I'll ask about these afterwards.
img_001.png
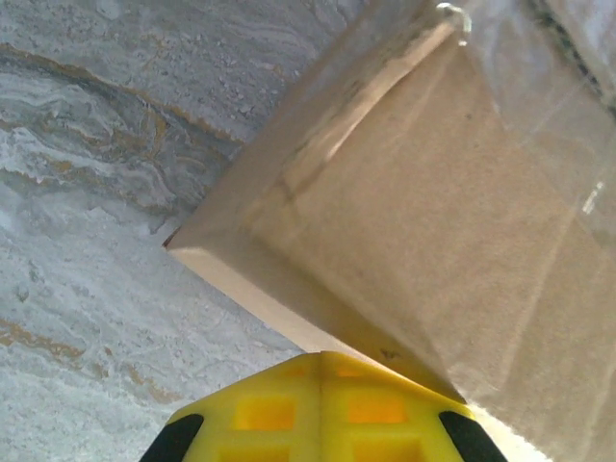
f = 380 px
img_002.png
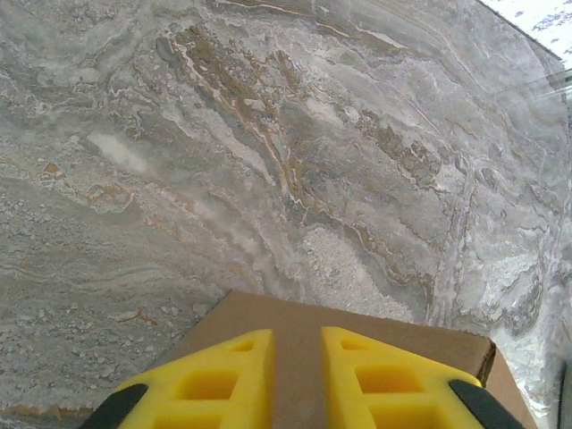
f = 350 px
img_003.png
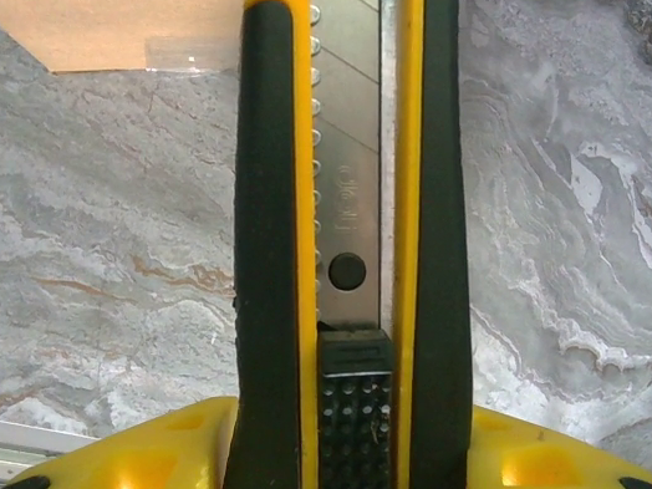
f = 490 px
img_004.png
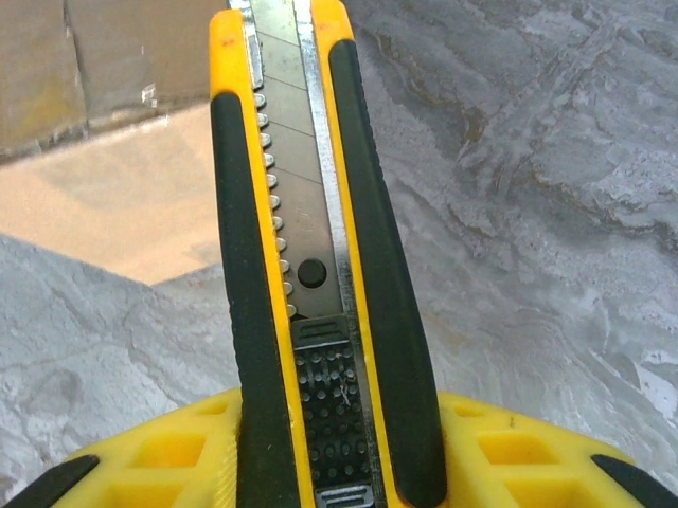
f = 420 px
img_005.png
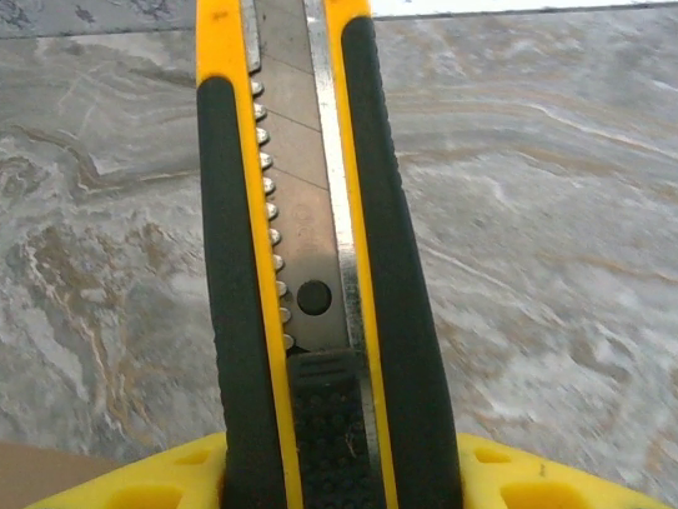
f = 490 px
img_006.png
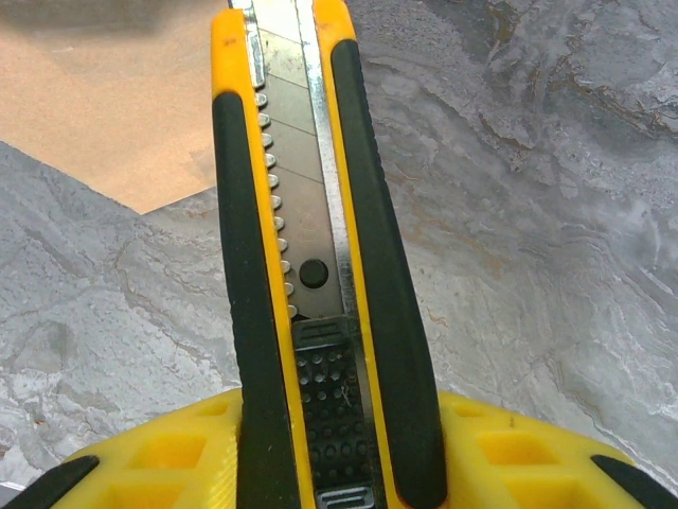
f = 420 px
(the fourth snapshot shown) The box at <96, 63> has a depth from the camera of 136 millimeters.
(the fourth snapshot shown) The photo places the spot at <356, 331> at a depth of 75 millimeters.
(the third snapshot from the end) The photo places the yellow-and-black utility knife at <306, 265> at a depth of 77 millimeters.
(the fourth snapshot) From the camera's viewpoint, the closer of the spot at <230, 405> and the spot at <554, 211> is the spot at <230, 405>.
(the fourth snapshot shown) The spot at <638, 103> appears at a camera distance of 324 millimeters.
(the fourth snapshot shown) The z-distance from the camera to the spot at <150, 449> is 70 millimeters.
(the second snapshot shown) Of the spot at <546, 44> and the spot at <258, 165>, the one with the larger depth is the spot at <546, 44>.
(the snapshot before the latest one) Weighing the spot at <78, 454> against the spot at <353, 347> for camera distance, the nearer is the spot at <353, 347>.
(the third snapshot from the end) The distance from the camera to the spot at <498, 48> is 339 millimeters.
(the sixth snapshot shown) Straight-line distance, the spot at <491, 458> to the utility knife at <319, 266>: 44 millimeters.
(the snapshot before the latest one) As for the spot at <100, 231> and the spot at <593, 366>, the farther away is the spot at <100, 231>.
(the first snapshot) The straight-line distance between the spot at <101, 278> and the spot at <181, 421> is 151 millimeters.
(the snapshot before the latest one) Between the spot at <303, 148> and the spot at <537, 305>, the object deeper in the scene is the spot at <537, 305>.
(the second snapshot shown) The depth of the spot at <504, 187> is 442 millimeters.
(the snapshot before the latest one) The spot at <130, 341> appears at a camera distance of 253 millimeters.
